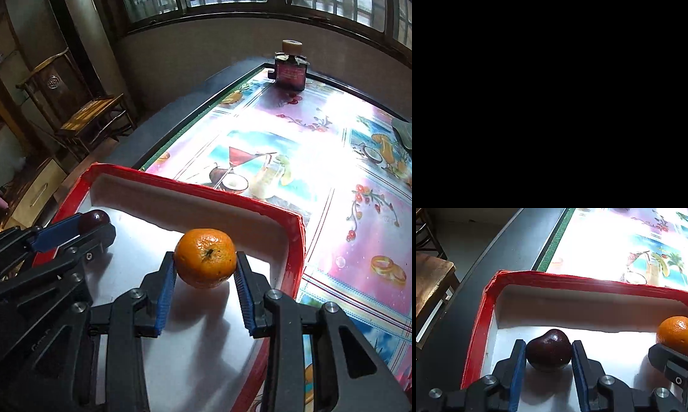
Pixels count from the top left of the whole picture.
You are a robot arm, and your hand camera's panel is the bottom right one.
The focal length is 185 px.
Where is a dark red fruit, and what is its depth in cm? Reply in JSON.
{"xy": [548, 349], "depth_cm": 11.2}
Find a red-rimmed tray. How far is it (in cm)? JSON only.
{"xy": [610, 285], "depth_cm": 14.2}
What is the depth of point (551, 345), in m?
0.113
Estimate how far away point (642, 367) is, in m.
0.131
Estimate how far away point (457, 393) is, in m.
0.069
